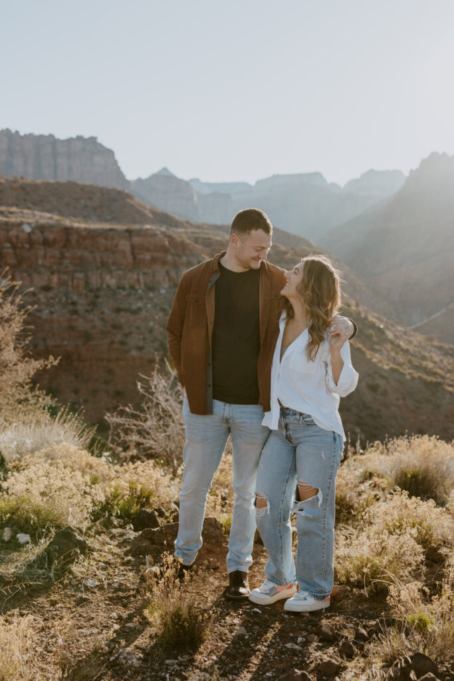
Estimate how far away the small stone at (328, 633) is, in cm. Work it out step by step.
Edges: (327, 622), (327, 642)
True size ≈ 10.2 cm
Size in the image = 642 - 622 = 20 px
Focal length ≈ 510 px
Distance from the camera = focal length * true size / size in the image = 510 * 10.2 / 20 = 260.1 cm
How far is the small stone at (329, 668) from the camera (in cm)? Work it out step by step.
Edges: (317, 669), (341, 669)
True size ≈ 10.9 cm
Size in the image = 341 - 317 = 24 px
Distance from the camera = focal length * true size / size in the image = 510 * 10.9 / 24 = 231.6 cm
